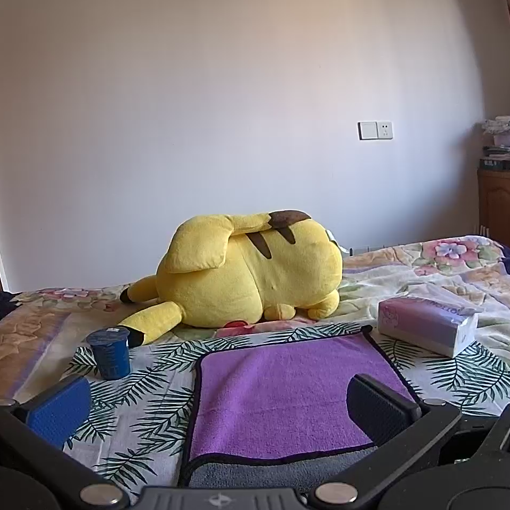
If the blue cup were moved to the other side of the tissue pack, which way would it travel in the picture, left or right? -> right
Rotate the picture 270 degrees clockwise. Does the tissue pack end up above or below the blue cup? -> above
